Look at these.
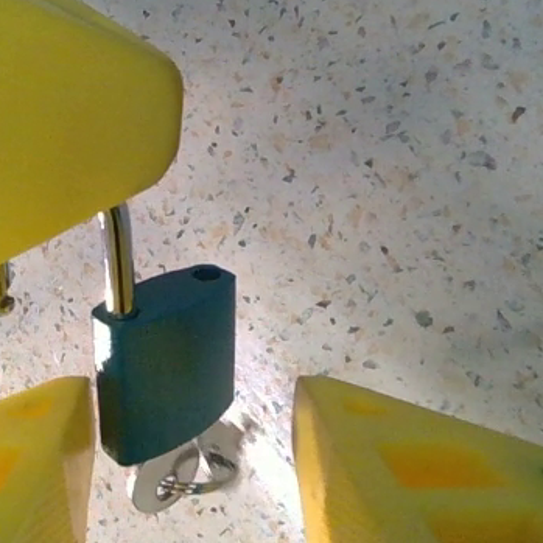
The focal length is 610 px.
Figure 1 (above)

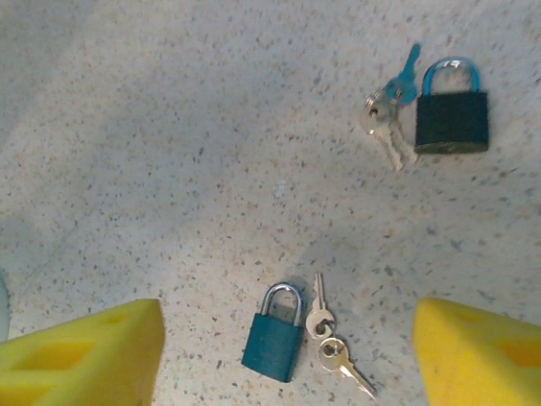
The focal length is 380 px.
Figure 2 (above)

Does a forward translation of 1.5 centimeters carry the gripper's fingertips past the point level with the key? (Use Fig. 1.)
no
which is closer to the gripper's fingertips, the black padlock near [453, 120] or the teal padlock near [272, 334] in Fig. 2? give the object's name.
the teal padlock
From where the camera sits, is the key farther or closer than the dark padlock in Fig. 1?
farther
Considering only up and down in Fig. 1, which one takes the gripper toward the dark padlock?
up
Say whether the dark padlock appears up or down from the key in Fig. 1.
up
